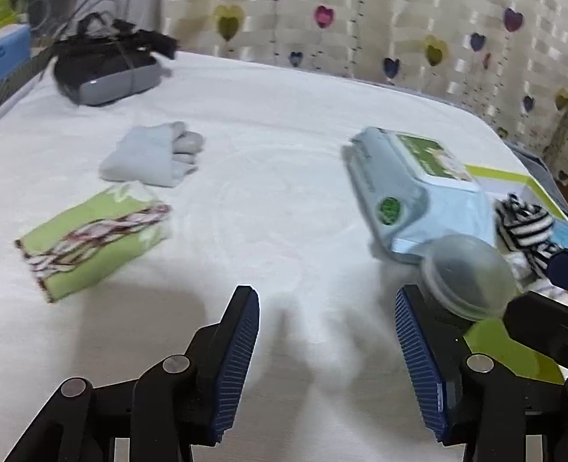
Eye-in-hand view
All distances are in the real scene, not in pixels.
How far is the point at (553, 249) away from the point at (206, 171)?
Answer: 32.7cm.
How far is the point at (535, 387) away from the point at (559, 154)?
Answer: 116.8cm.
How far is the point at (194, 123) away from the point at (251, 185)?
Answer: 12.1cm.
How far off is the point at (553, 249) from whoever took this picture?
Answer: 25.4cm.
